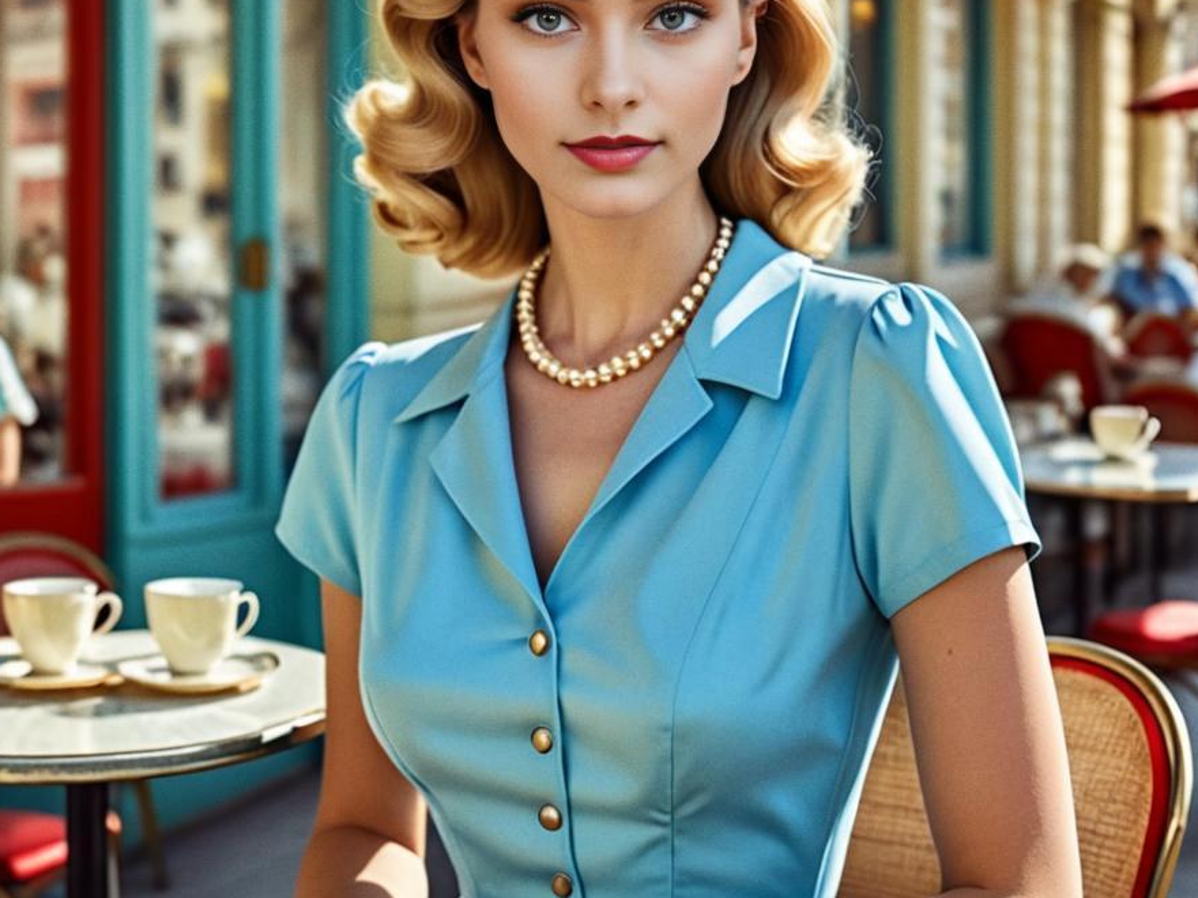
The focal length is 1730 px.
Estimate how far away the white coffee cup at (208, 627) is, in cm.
252.5
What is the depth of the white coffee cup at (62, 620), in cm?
255.3
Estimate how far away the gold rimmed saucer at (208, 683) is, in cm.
254.5
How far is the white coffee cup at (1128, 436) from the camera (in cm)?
538.7
